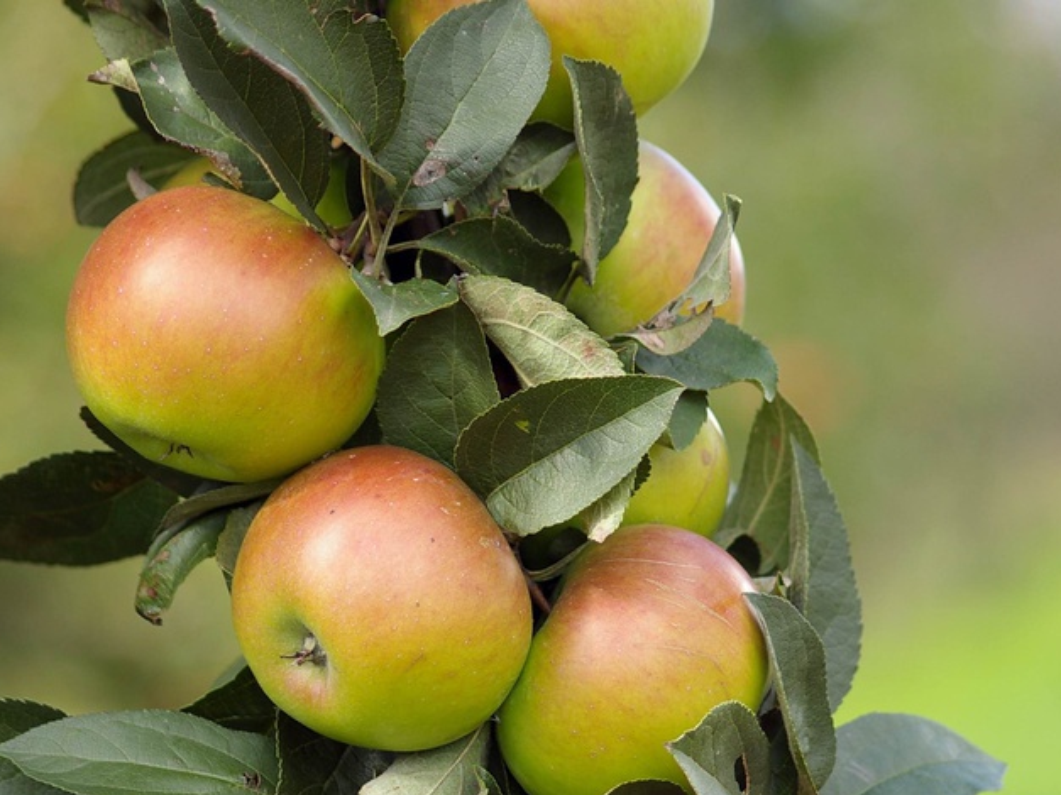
Guess how far the apple at x=220, y=337 is from the lens. (Unit: inches)
Answer:
20.7
Judge whether pixel x=0, y=784 lies more than 50 inches away from the camera.
Answer:
No
Is pixel x=269, y=625 less than 9 inches out from the lens?
Answer:
No
